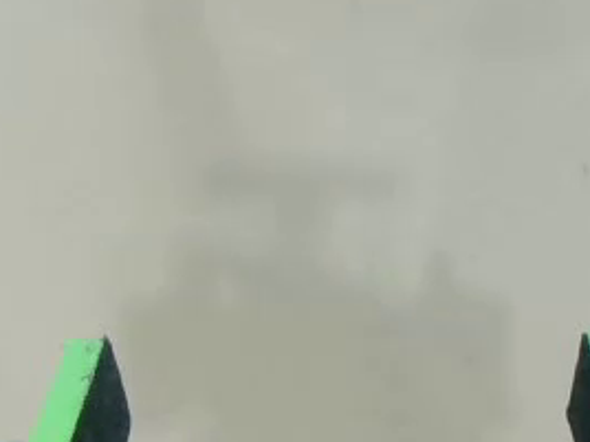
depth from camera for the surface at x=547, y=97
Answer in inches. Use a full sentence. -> The range from the camera to the surface at x=547, y=97 is 13.2 inches.
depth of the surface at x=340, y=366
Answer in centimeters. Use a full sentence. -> From where the picture was taken, the surface at x=340, y=366 is about 33.6 centimeters away.
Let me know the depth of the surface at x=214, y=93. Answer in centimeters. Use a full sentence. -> The surface at x=214, y=93 lies at roughly 33.9 centimeters from the camera.
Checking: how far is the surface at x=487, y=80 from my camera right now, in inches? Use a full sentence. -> Looking through the camera, the surface at x=487, y=80 is about 13.2 inches away.
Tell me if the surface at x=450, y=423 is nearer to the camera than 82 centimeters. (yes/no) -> yes
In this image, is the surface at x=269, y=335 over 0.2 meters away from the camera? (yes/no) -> yes
